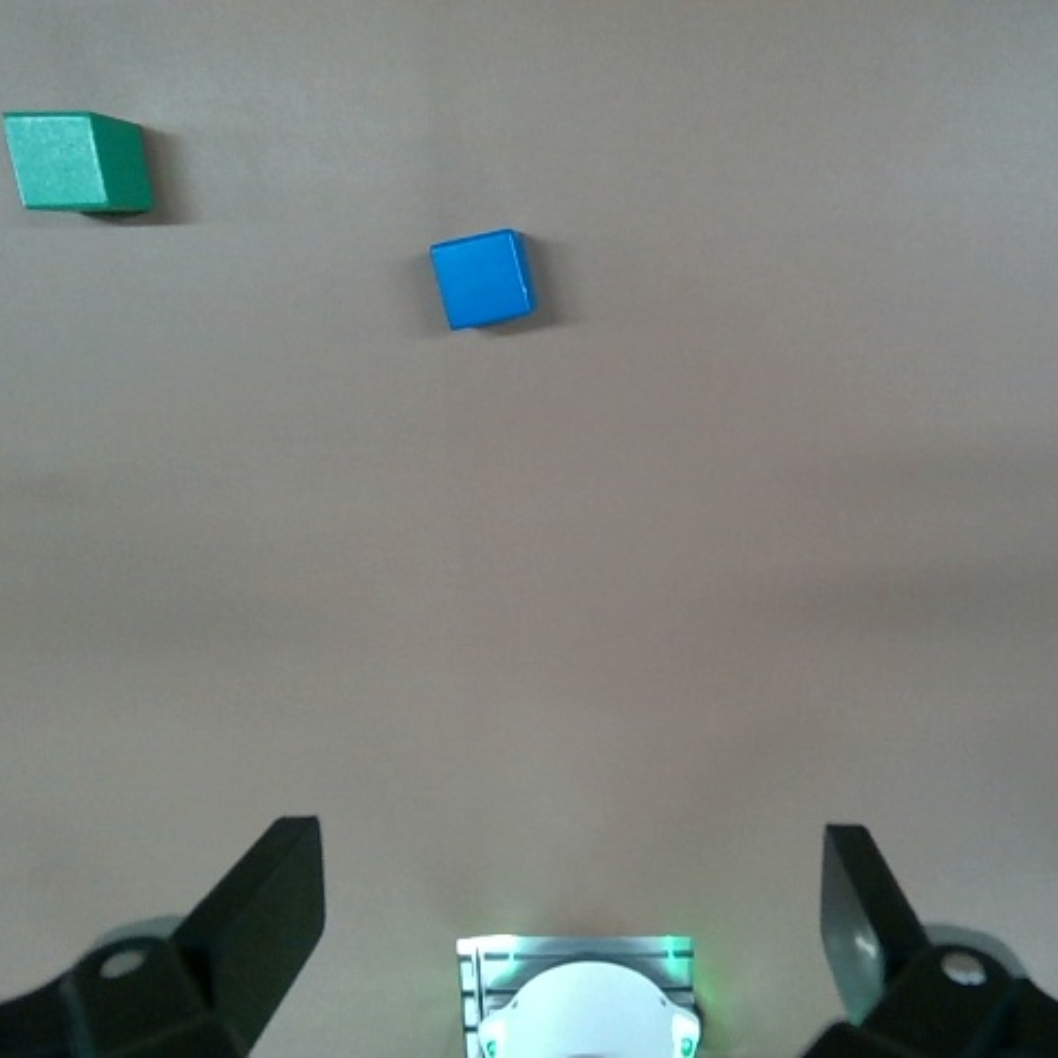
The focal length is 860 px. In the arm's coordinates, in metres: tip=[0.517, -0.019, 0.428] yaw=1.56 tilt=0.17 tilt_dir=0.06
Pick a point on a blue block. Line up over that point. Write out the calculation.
Blue block: pixel (483, 270)
Where the gripper would land: (607, 441)
Gap right in the image ≈ -0.069 m
Gap up in the image ≈ 0.110 m
Image right, in the arm's axes = (cos(yaw), sin(yaw)) = (cos(1.56), sin(1.56)) = (0.011, 1.000)
Image up, in the arm's axes = (-sin(yaw), cos(yaw)) = (-1.000, 0.011)
Move = gap right · image right + gap up · image up = -0.069 · (0.011, 1.000) + 0.110 · (-1.000, 0.011) = (-0.111, -0.068) m
Goal = tip + move = (0.517, -0.019) + (-0.111, -0.068) = (0.406, -0.087) m
Distance to move = √((-0.111)² + (-0.068)²) = 0.130 m
Lined up before the move (within 0.02 m)? 0.130 ≥ 0.02, so no
